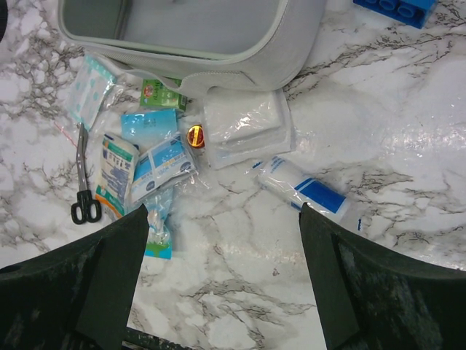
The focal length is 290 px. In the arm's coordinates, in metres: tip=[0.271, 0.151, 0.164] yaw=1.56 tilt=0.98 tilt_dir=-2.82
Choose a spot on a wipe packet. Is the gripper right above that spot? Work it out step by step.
Wipe packet: pixel (120, 156)
Spot straight below the gripper: (287, 202)
Offset right in the image ≈ -0.205 m
Offset up in the image ≈ 0.053 m
Image right, in the arm's axes = (cos(yaw), sin(yaw)) = (cos(1.56), sin(1.56)) = (0.011, 1.000)
Image up, in the arm's axes = (-sin(yaw), cos(yaw)) = (-1.000, 0.011)
Move = offset right × image right + offset up × image up = -0.205 × (0.011, 1.000) + 0.053 × (-1.000, 0.011) = (-0.055, -0.204) m
Target = tip + move = (0.271, 0.151) + (-0.055, -0.204) = (0.216, -0.053) m
Distance to move = √((-0.055)² + (-0.204)²) = 0.211 m
Lined up (within 0.02 m)? 0.211 ≥ 0.02, so no
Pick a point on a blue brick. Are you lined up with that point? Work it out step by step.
Blue brick: pixel (413, 12)
Spot straight below the gripper: (287, 202)
Offset right in the image ≈ 0.103 m
Offset up in the image ≈ 0.148 m
Image right, in the arm's axes = (cos(yaw), sin(yaw)) = (cos(1.56), sin(1.56)) = (0.011, 1.000)
Image up, in the arm's axes = (-sin(yaw), cos(yaw)) = (-1.000, 0.011)
Move = offset right × image right + offset up × image up = 0.103 × (0.011, 1.000) + 0.148 × (-1.000, 0.011) = (-0.147, 0.105) m
Target = tip + move = (0.271, 0.151) + (-0.147, 0.105) = (0.124, 0.256) m
Distance to move = √((-0.147)² + 0.105²) = 0.181 m
Lined up (within 0.02 m)? 0.181 ≥ 0.02, so no
